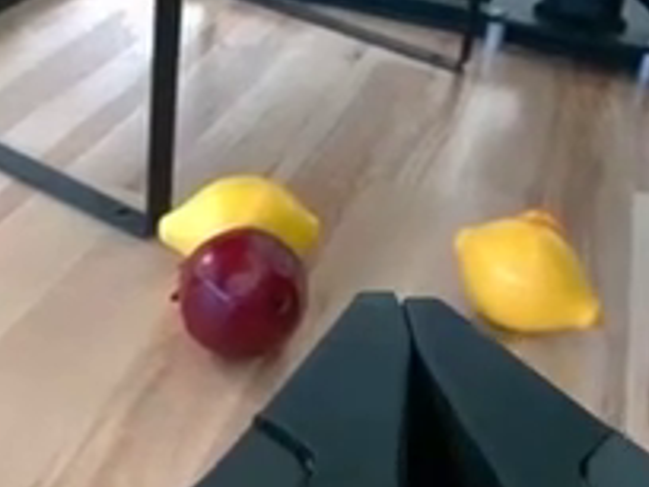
Q1. distance camera the spot at pixel (20, 14)
Tell me briefly.
A1. 68.9cm from the camera.

Q2. How far is the spot at pixel (179, 326) from where the picture was taken? Answer in a sentence.
A2. The depth is 39.9cm.

Q3. So how far away from us is the spot at pixel (151, 253) in this picture? Answer in a sentence.
A3. That's 44.4cm.

Q4. Please determine how far apart the spot at pixel (20, 14) and the spot at pixel (179, 326) are. Tell me briefly.
A4. About 37.6cm.

Q5. Work out how far the spot at pixel (246, 77) is from the spot at pixel (151, 253). Answer in a sentence.
A5. They're about 22.4cm apart.

Q6. Camera-to-spot at pixel (106, 167) range? Answer in a sentence.
A6. I'd say 50.7cm.

Q7. Give the depth of the spot at pixel (246, 77) relative to the camera. Tell me briefly.
A7. Around 63.8cm.

Q8. Depth comparison between the spot at pixel (87, 97) and the spot at pixel (132, 434): which is farther? Answer in a sentence.
A8. The spot at pixel (87, 97) is farther.

